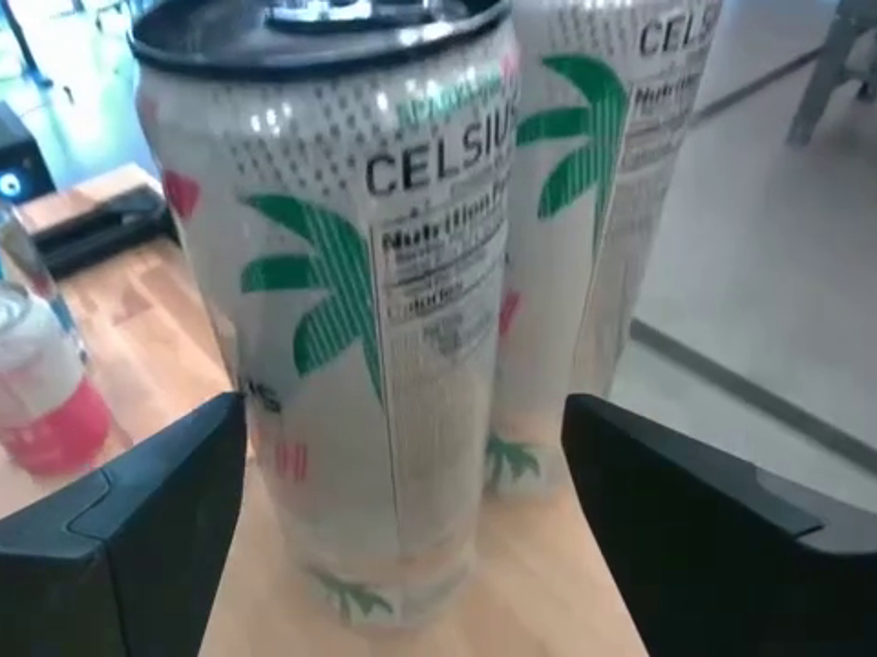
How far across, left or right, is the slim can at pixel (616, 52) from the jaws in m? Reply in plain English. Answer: Roughly 0.033m to the right for the slim can at pixel (616, 52).
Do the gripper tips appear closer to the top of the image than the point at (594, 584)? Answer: Yes.
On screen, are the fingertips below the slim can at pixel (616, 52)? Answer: Yes.
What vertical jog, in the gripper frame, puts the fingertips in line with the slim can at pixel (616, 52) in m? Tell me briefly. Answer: Roughly 0.064m up.
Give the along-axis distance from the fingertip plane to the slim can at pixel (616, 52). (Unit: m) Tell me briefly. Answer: 0.016m in the pointing direction.
